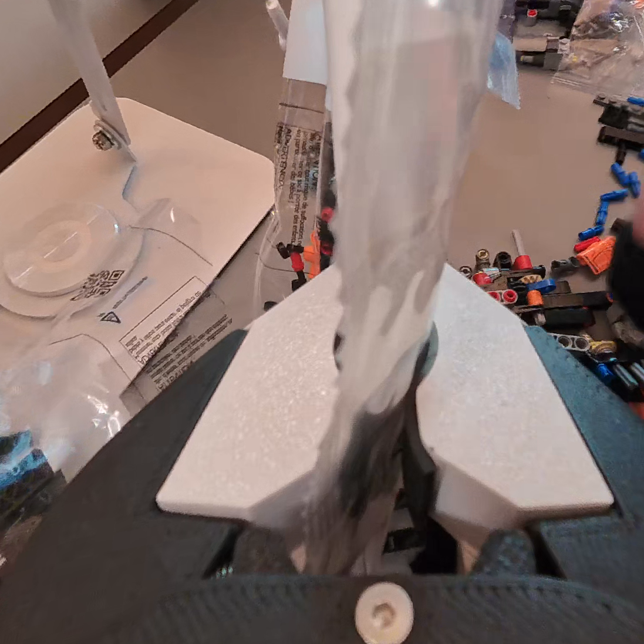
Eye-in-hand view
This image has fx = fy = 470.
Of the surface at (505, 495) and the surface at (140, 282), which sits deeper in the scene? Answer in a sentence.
The surface at (140, 282) is the farther one.
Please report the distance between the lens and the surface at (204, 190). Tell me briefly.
Depth: 0.304 metres.
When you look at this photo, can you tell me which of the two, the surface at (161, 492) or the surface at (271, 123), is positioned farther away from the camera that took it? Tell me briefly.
The surface at (271, 123).
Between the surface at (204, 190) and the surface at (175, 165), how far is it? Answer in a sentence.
I get 0.031 metres.
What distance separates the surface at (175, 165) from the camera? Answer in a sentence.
The surface at (175, 165) sits about 0.316 metres away.
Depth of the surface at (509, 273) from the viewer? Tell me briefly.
Somewhere near 0.225 metres.
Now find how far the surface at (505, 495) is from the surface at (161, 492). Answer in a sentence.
That's roughly 0.047 metres.
